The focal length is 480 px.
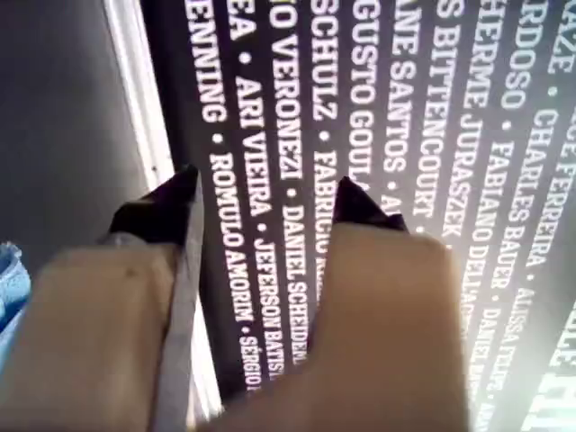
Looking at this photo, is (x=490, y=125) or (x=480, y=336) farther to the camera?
(x=480, y=336)

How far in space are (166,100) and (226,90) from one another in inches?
2.83

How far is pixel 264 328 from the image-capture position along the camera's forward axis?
2.568ft

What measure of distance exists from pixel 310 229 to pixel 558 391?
23.76 inches

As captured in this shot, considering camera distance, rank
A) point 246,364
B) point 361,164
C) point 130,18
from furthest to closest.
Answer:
point 246,364, point 361,164, point 130,18

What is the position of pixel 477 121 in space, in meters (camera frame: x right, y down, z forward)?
(0.251, -0.122, 0.561)

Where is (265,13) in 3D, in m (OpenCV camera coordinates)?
(0.000, -0.220, 0.495)

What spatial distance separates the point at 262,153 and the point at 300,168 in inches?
2.08

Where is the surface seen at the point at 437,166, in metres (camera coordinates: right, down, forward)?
(0.217, -0.072, 0.599)

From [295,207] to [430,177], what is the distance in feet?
0.586

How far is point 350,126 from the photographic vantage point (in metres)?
0.570

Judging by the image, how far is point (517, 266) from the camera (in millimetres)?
694

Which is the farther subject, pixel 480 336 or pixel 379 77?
pixel 480 336

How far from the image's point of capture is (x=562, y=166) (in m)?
0.595

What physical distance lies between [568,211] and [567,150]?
9.8 centimetres

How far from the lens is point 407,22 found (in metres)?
0.498

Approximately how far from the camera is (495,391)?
2.862 feet

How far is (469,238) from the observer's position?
665 mm

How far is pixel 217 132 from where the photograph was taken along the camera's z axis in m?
0.576

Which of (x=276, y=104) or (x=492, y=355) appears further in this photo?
(x=492, y=355)

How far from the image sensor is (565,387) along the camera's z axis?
0.861 metres

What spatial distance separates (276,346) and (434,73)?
0.499 m

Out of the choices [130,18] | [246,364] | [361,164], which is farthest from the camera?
[246,364]
